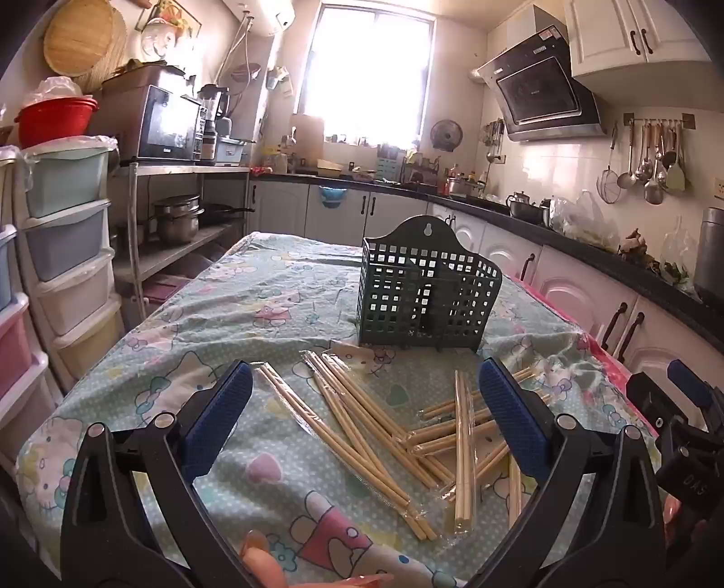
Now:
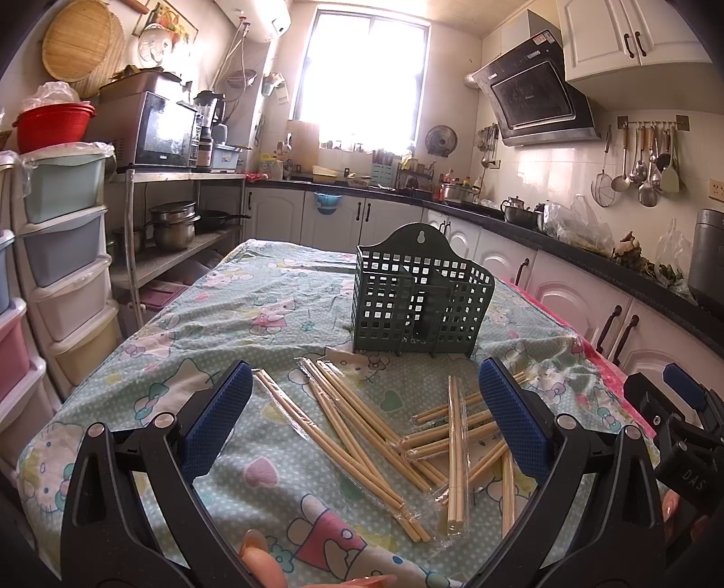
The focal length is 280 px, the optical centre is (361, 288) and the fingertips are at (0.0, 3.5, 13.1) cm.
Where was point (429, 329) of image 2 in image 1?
[435, 323]
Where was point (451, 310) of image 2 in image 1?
[458, 304]
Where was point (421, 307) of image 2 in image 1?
[427, 300]
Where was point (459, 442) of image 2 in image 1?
[466, 438]
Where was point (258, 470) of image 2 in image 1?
[261, 466]
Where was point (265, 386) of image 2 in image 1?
[269, 379]
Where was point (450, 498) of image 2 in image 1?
[458, 495]
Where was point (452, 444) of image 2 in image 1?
[459, 440]
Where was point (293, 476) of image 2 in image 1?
[297, 473]
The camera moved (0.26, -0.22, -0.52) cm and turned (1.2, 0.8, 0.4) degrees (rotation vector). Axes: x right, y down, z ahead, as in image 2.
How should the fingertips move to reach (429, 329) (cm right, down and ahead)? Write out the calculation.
In image 1: (435, 323)
Lens distortion: small
Without the rotation = (435, 323) rotated by (-1.2, -0.8, -0.4) degrees = (431, 328)
Shift in x = 431 - 429 = 2 px, too small to triangulate
Estimated depth ≈ 35.4 cm
Right of the camera ≈ 8.9 cm
Down from the camera ≈ 5.3 cm
Offset = (right, down, depth) - fingertips = (8.9, 5.3, 35.4) - (0.0, 3.5, 13.1) = (8.9, 1.8, 22.3) cm
Is that point where the fingertips would close? no
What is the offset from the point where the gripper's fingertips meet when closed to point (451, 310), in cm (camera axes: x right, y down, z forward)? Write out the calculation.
In image 1: (458, 304)
Lens distortion: small
Without the rotation = (458, 304) rotated by (-1.2, -0.8, -0.4) degrees = (454, 309)
Shift in x = 454 - 451 = 3 px, too small to triangulate
Estimated depth ≈ 34.3 cm
Right of the camera ≈ 11.4 cm
Down from the camera ≈ 2.8 cm
Offset = (right, down, depth) - fingertips = (11.4, 2.8, 34.3) - (0.0, 3.5, 13.1) = (11.4, -0.7, 21.2) cm
Is that point where the fingertips would close? no
